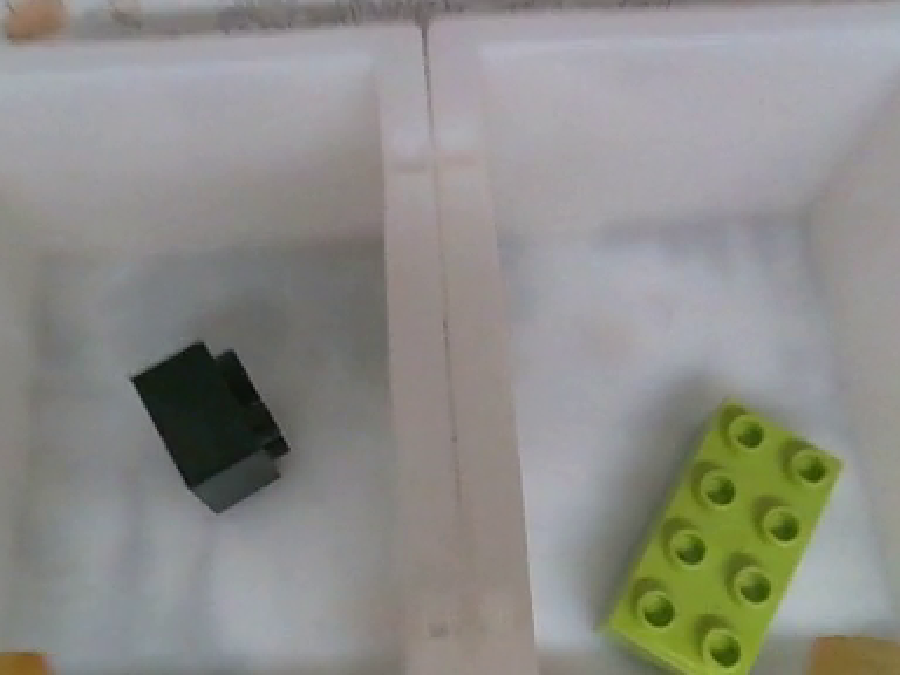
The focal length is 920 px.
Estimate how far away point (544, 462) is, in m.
0.237
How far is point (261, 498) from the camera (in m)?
0.237
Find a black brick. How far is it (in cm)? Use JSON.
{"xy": [212, 427], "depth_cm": 21.1}
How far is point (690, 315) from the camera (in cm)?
25.3
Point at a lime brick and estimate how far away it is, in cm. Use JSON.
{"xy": [725, 549], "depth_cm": 21.0}
